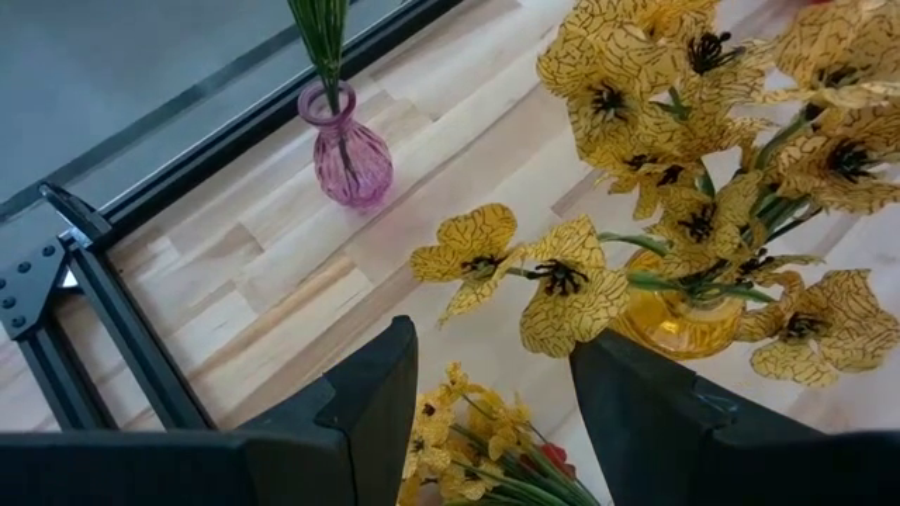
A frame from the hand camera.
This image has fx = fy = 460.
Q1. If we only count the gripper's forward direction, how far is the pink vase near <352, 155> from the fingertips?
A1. Approximately 23.4 centimeters.

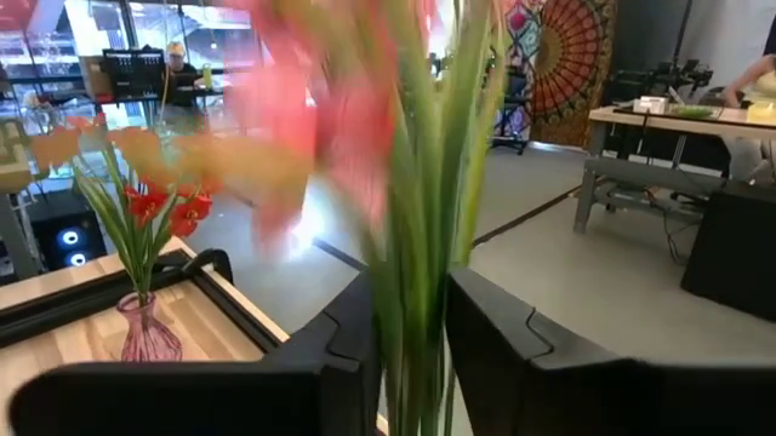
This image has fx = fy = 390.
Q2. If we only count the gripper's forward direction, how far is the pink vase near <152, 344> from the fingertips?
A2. Approximately 25.4 centimeters.

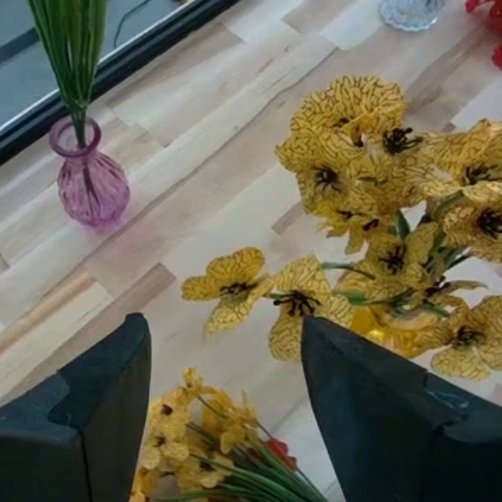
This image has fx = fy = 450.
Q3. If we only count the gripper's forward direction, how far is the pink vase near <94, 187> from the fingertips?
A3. Approximately 26.1 centimeters.

